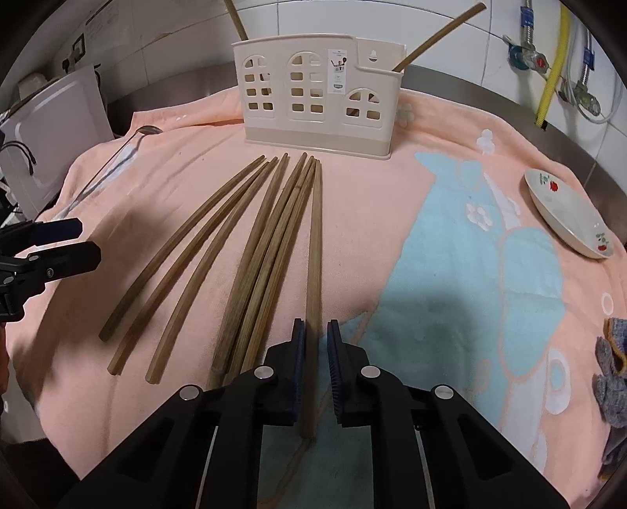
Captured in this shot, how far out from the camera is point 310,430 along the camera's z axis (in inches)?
3.78

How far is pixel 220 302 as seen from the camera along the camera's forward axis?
139mm

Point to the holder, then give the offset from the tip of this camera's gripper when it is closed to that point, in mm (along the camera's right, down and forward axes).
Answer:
(313, 102), offset (0, -214, 89)

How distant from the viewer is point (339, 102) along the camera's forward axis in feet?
0.693

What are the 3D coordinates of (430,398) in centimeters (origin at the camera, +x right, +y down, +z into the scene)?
(3.8, 4.3, 6.3)

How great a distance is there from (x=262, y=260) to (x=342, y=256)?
54 millimetres

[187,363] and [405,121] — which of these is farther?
[405,121]

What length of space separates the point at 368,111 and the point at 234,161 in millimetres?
160

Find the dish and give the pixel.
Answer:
(568, 212)

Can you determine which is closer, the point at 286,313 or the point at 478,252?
the point at 286,313

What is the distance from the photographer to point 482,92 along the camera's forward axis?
221 millimetres

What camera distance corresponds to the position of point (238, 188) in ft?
0.711

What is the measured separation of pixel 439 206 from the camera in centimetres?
20.1

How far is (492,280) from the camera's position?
0.482 feet

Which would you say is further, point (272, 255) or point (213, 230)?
point (213, 230)

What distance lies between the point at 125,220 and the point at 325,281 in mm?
215

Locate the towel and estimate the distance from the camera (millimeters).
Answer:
(391, 188), 215 millimeters

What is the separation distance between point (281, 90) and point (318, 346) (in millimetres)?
258

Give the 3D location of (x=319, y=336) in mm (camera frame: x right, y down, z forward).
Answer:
(4, 38, 128)

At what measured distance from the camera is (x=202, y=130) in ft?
1.061
